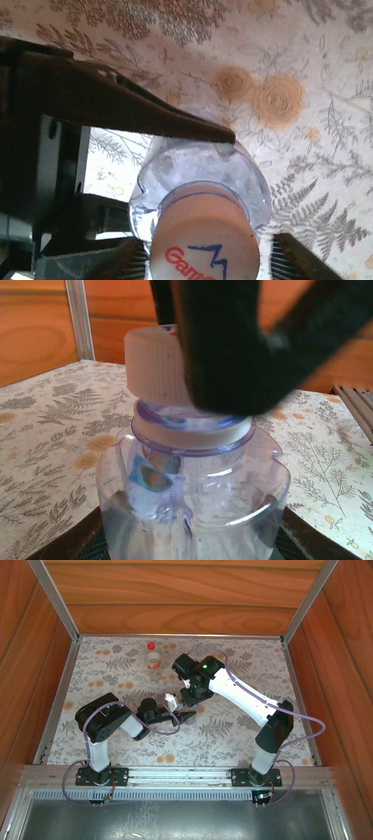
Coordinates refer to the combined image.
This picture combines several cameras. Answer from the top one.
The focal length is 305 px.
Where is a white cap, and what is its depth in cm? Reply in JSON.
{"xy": [203, 262], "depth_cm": 8.4}
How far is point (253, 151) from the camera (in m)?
0.27
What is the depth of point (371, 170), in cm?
27.7
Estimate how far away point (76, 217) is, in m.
0.15
